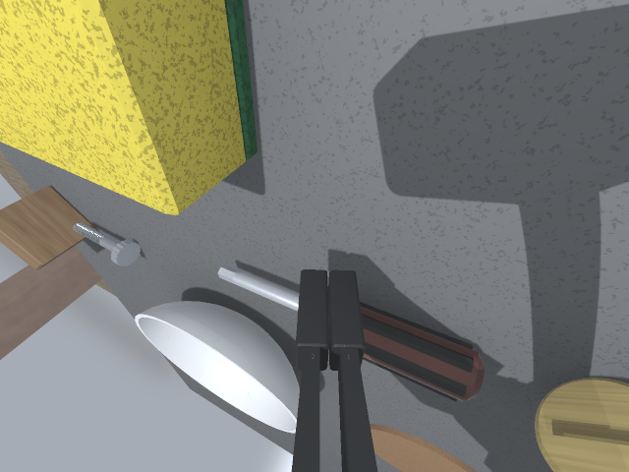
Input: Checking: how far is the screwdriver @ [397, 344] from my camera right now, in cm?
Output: Approx. 11.3 cm
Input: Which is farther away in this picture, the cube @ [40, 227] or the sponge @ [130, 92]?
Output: The cube
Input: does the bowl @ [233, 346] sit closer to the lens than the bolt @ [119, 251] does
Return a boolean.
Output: True
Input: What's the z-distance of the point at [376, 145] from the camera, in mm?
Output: Approx. 81 mm
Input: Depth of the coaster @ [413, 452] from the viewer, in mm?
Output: Approx. 226 mm
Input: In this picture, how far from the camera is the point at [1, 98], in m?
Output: Approx. 0.077 m
